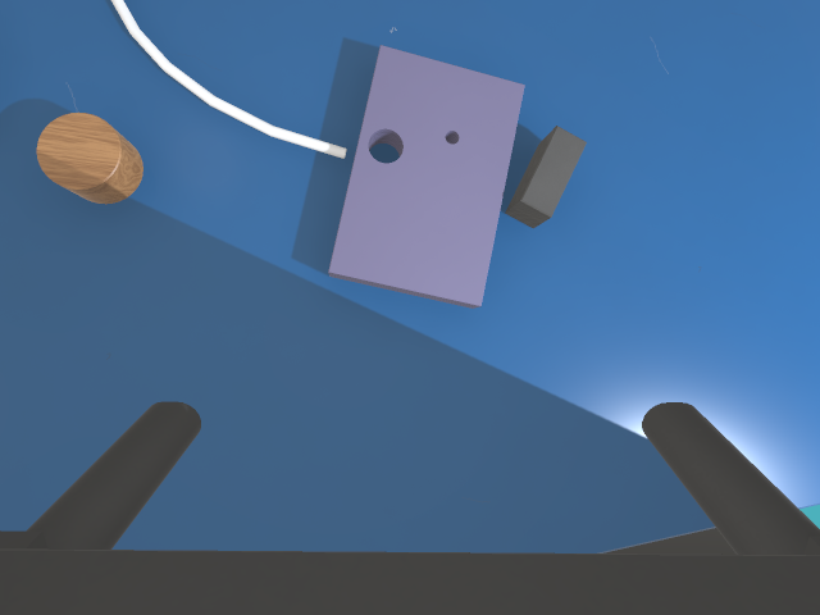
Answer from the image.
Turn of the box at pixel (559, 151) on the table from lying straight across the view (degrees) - 63°
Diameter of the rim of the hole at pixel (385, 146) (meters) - 0.021 meters
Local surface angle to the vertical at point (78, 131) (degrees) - 90°
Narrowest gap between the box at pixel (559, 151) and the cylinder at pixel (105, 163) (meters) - 0.229 meters
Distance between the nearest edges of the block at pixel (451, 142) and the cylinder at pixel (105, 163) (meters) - 0.124 meters
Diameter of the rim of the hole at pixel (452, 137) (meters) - 0.009 meters
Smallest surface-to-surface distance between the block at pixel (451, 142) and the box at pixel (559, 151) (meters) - 0.009 meters
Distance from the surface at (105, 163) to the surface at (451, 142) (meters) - 0.202 meters
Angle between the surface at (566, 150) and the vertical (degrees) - 90°
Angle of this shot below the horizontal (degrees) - 82°
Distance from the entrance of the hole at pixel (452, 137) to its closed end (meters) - 0.016 meters
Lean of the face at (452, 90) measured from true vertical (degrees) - 90°
